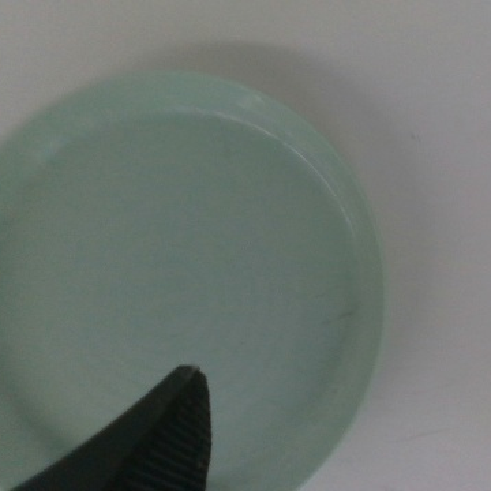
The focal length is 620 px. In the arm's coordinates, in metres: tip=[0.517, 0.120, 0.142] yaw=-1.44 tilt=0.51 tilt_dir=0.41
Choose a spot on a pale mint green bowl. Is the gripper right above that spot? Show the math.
Pale mint green bowl: at (152, 273)
Spot straight below the gripper: (394, 369)
Gap right in the image ≈ -0.099 m
Gap up in the image ≈ 0.037 m
Image right, in the arm's axes = (cos(yaw), sin(yaw)) = (cos(-1.44), sin(-1.44)) = (0.130, -0.991)
Image up, in the arm's axes = (-sin(yaw), cos(yaw)) = (0.991, 0.130)
Move = gap right * image right + gap up * image up = -0.099 * (0.130, -0.991) + 0.037 * (0.991, 0.130) = (0.024, 0.103) m
Target = tip + move = (0.517, 0.120) + (0.024, 0.103) = (0.541, 0.223) m
Length of the move = sqrt(0.024^2 + 0.103^2) = 0.106 m
Lined up (within 0.02 m)? 0.106 >= 0.02, so no
